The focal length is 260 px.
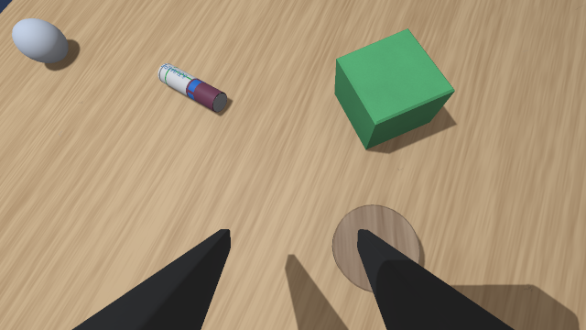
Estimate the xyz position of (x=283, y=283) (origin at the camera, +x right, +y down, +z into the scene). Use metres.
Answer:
(-0.007, 0.082, 0.180)

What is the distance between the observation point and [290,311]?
174mm

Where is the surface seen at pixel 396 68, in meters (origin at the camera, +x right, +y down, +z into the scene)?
(0.068, -0.063, 0.171)

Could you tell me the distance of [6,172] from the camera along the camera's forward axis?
0.776 ft

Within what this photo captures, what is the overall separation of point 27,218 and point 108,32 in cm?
19.7

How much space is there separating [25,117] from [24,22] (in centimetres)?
8.7

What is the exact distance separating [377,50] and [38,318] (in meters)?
0.311

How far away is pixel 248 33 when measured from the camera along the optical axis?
25.4 cm

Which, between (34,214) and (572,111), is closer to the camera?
(572,111)

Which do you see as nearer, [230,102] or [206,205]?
[206,205]

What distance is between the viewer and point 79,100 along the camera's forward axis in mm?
253

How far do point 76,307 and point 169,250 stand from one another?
0.078 m

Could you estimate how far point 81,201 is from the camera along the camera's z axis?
0.218 meters

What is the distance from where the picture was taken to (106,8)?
0.290 meters

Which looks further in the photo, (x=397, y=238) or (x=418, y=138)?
(x=418, y=138)

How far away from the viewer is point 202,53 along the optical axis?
25.3cm

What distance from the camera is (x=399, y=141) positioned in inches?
7.93
